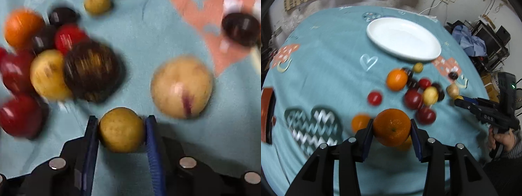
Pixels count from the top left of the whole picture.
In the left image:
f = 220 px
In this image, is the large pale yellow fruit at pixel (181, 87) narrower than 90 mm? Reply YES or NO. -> YES
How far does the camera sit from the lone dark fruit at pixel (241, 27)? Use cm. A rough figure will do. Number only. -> 14
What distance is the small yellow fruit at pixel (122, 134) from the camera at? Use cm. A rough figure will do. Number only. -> 11
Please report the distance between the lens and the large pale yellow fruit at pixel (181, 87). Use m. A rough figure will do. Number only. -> 0.13
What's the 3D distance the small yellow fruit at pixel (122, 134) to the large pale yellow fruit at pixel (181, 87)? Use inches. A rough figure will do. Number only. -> 2
